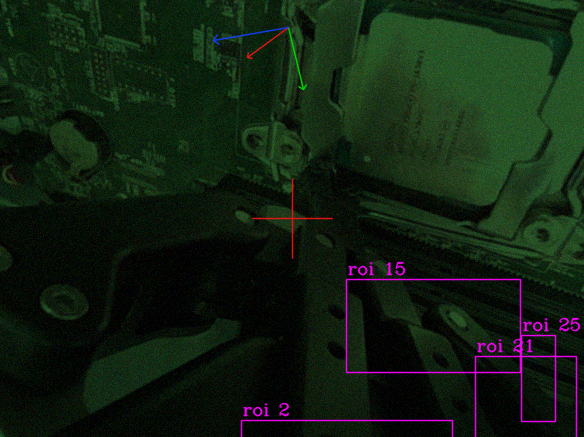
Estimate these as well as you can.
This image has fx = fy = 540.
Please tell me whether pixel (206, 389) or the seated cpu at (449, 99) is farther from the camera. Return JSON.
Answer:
{"result": "seated cpu at (449, 99)"}
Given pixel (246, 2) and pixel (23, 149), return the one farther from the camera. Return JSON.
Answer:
{"result": "pixel (23, 149)"}
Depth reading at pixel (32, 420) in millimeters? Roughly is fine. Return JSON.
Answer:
{"result_mm": 64}
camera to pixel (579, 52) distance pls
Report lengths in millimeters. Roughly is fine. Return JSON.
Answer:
{"result_mm": 107}
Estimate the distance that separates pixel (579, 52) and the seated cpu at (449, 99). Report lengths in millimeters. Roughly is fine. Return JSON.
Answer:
{"result_mm": 27}
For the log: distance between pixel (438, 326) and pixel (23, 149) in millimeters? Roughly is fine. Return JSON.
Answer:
{"result_mm": 156}
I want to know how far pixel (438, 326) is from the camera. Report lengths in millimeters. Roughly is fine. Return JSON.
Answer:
{"result_mm": 114}
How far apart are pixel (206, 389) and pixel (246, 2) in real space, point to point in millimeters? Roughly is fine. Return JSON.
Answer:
{"result_mm": 101}
